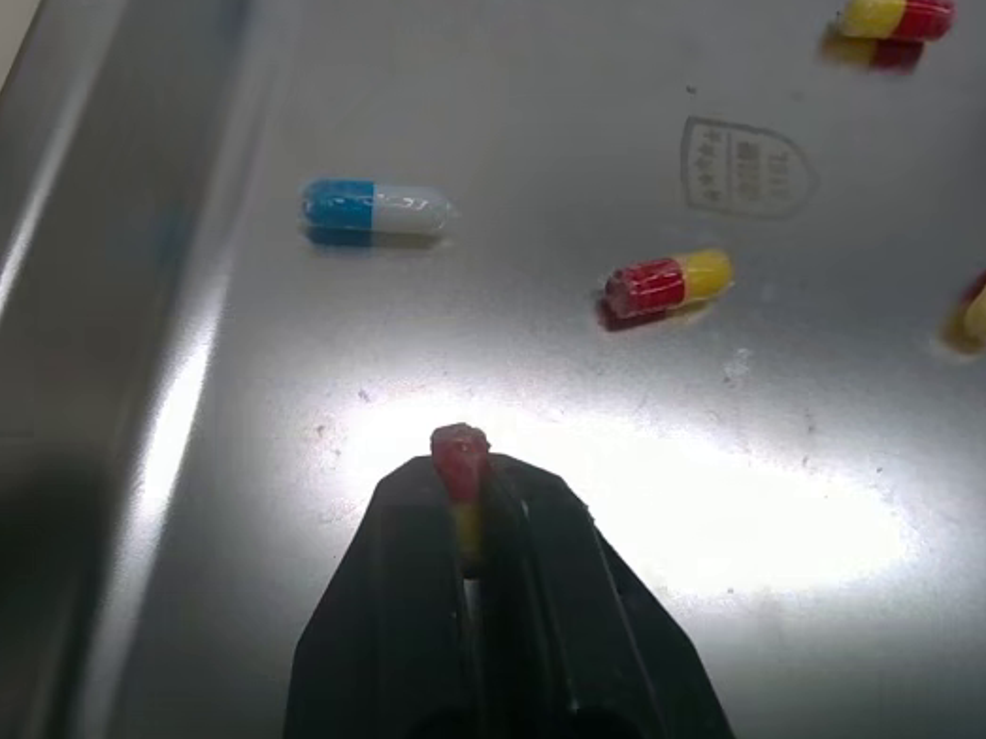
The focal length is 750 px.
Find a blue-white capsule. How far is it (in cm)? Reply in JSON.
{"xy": [340, 204], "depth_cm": 11.0}
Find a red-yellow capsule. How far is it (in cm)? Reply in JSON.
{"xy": [875, 12], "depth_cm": 13.4}
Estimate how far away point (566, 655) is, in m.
0.06
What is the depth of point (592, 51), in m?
0.14
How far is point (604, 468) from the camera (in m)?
0.10
